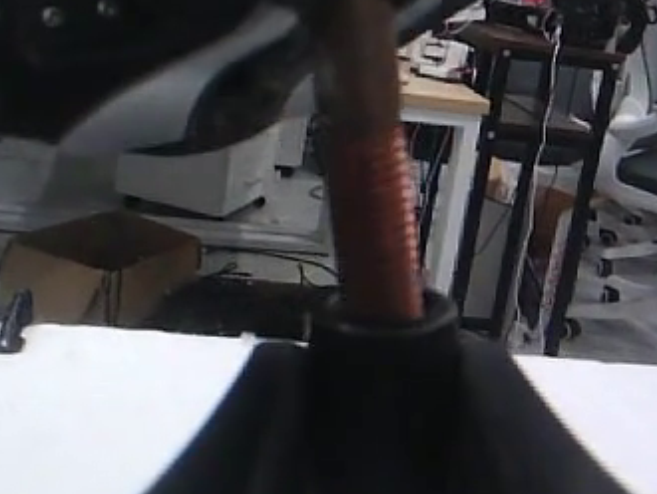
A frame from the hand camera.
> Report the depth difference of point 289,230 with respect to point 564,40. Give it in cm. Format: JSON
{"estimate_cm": 127}
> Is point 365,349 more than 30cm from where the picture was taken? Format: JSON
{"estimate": false}
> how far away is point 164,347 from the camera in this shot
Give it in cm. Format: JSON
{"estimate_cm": 71}
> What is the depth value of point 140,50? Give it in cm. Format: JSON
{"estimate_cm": 14}
